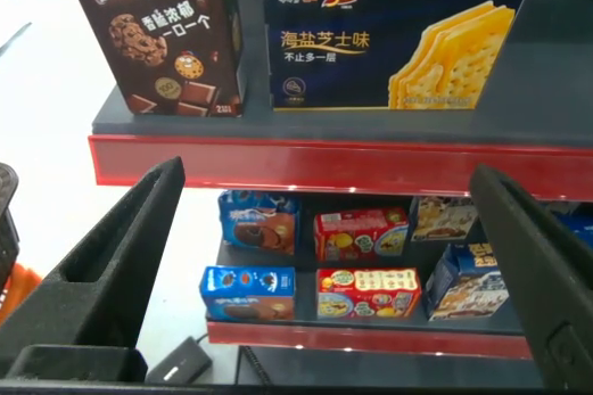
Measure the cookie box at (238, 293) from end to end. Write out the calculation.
Real span ≈ 13.4 cm
Edges: (200, 293), (294, 293)
Apparent span = 294 - 200 = 94 px
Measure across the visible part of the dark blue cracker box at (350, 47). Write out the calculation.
Real span ≈ 15.7 cm
Edges: (268, 47), (500, 47)
Apparent span = 500 - 268 = 232 px
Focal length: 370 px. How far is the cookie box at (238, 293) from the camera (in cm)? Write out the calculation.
Depth = focal length · real span / apparent span = 370 · 13.4 / 94 = 52.7 cm
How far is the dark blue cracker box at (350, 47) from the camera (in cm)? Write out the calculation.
Depth = focal length · real span / apparent span = 370 · 15.7 / 232 = 25.0 cm
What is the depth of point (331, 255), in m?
0.626
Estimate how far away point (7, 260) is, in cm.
34.6
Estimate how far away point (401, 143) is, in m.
0.276
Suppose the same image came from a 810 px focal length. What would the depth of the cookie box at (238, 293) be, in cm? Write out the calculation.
Depth = focal length · real span / apparent span = 810 · 13.4 / 94 = 115.5 cm
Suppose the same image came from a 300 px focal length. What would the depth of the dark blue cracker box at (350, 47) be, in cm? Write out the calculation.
Depth = focal length · real span / apparent span = 300 · 15.7 / 232 = 20.3 cm
